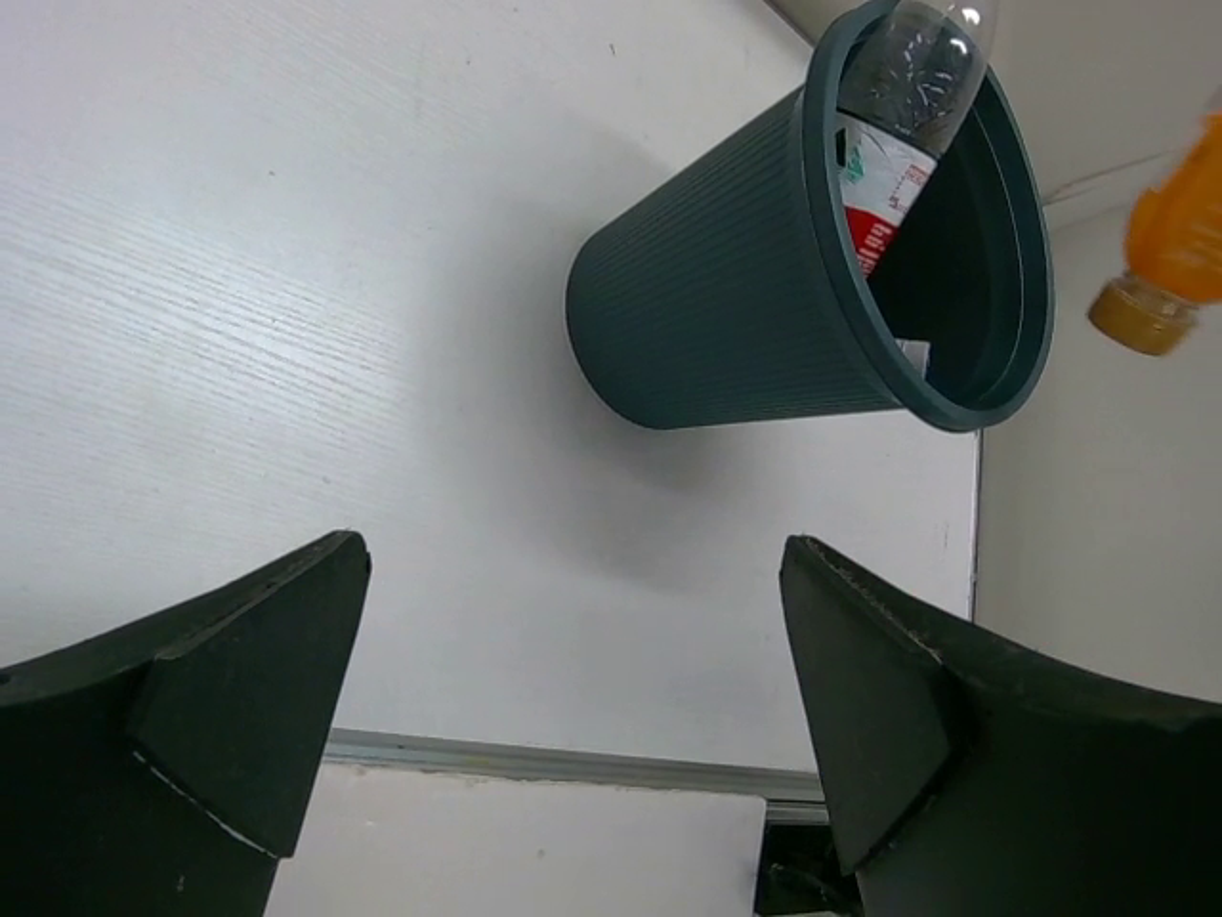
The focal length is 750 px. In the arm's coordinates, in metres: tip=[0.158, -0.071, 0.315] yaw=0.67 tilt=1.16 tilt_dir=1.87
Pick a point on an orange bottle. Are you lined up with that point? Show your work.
Orange bottle: pixel (1142, 310)
Going straight down, the gripper lands at: (214, 564)
Gap right in the picture ≈ 0.304 m
Gap up in the picture ≈ 0.112 m
Picture right, in the arm's axes = (cos(yaw), sin(yaw)) = (cos(0.67), sin(0.67)) = (0.784, 0.621)
Picture up, in the arm's axes = (-sin(yaw), cos(yaw)) = (-0.621, 0.784)
Move = gap right · picture right + gap up · picture up = 0.304 · (0.784, 0.621) + 0.112 · (-0.621, 0.784) = (0.169, 0.277) m
New position = tip + move = (0.158, -0.071) + (0.169, 0.277) = (0.327, 0.206) m
Distance to move = √(0.169² + 0.277²) = 0.324 m
Lined up (within 0.02 m)? 0.324 ≥ 0.02, so no
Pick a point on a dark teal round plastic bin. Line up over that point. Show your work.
Dark teal round plastic bin: pixel (722, 306)
Going straight down, the gripper lands at: (214, 564)
Gap right in the picture ≈ 0.201 m
Gap up in the picture ≈ 0.135 m
Picture right, in the arm's axes = (cos(yaw), sin(yaw)) = (cos(0.67), sin(0.67)) = (0.784, 0.621)
Picture up, in the arm's axes = (-sin(yaw), cos(yaw)) = (-0.621, 0.784)
Move = gap right · picture right + gap up · picture up = 0.201 · (0.784, 0.621) + 0.135 · (-0.621, 0.784) = (0.074, 0.231) m
New position = tip + move = (0.158, -0.071) + (0.074, 0.231) = (0.232, 0.160) m
Distance to move = √(0.074² + 0.231²) = 0.243 m
Lined up before moving (within 0.02 m)? 0.243 ≥ 0.02, so no
